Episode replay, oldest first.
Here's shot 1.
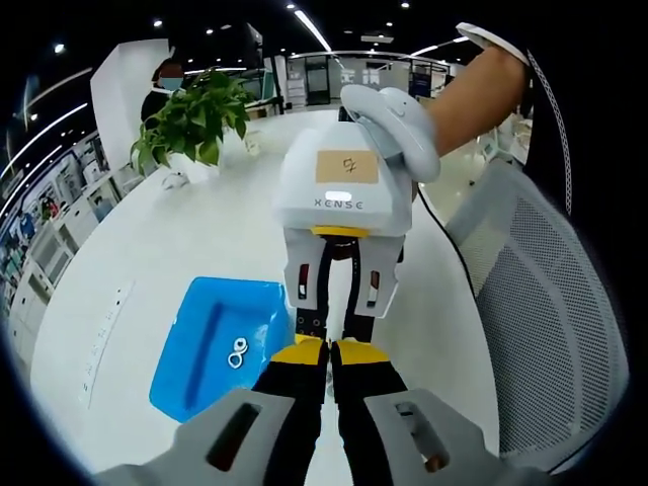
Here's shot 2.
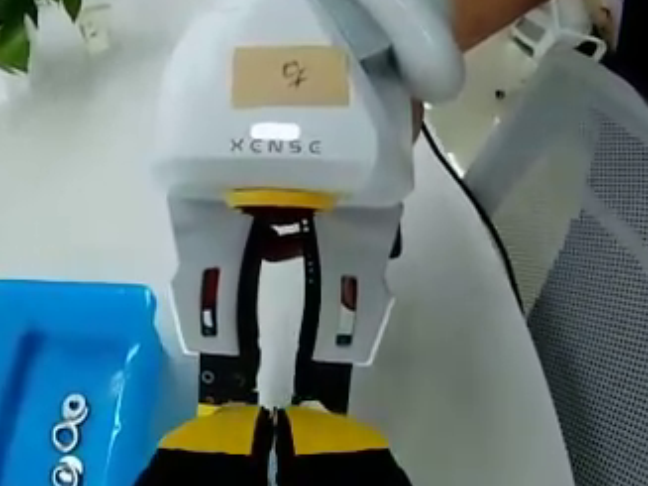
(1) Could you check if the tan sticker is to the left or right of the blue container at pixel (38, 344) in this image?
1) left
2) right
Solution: 2
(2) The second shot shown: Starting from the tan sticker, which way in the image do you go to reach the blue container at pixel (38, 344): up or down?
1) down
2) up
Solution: 1
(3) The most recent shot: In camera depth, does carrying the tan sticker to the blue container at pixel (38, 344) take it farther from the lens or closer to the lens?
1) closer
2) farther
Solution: 2
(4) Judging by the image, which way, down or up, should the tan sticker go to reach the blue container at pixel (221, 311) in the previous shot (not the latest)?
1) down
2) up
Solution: 1
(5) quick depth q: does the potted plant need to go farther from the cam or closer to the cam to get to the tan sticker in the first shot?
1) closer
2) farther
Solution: 1
